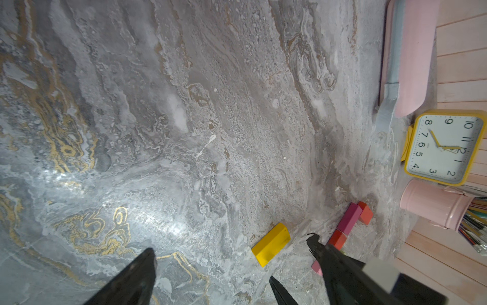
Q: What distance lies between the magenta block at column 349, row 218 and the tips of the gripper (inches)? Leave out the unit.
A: 13.5
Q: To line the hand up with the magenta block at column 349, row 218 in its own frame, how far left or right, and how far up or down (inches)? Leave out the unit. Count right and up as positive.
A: 8.8, -6.8
